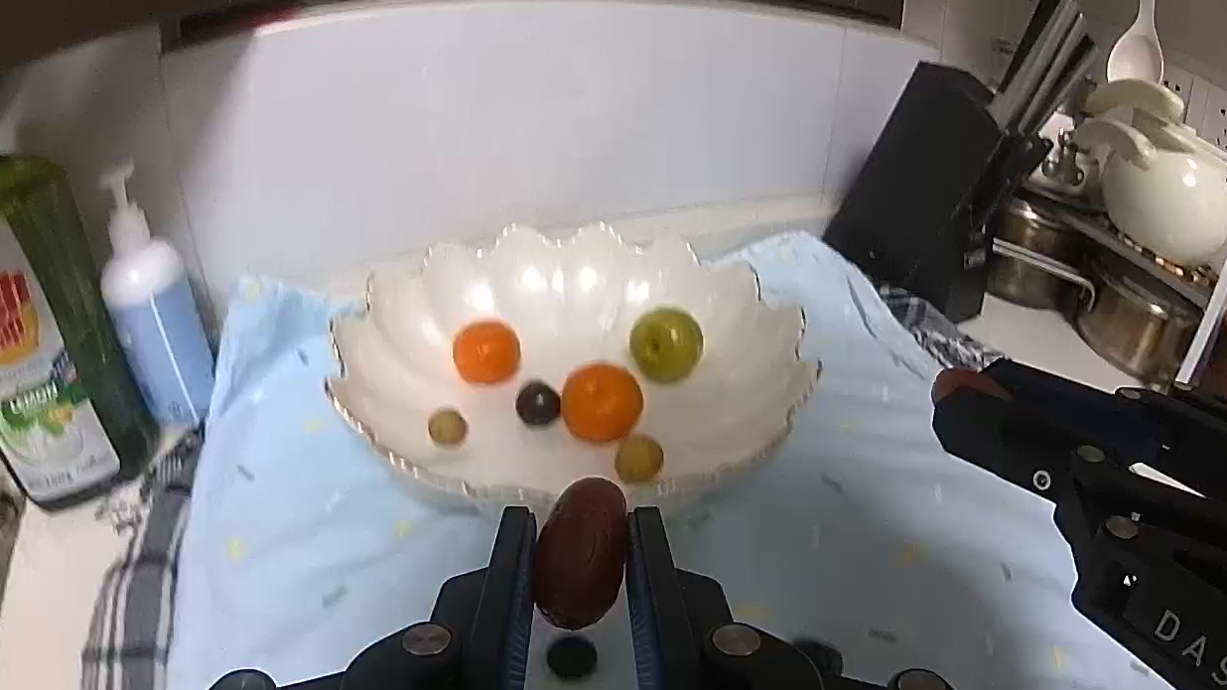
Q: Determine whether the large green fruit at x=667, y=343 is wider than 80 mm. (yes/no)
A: No.
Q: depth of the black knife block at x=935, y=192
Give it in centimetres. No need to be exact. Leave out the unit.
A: 45
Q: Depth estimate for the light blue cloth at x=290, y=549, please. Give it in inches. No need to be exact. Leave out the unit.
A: 11
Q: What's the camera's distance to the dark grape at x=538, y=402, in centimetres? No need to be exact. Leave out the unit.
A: 36
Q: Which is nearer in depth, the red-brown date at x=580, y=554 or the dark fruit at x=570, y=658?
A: red-brown date
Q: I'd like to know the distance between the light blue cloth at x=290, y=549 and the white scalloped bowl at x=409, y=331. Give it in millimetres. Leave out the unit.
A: 170
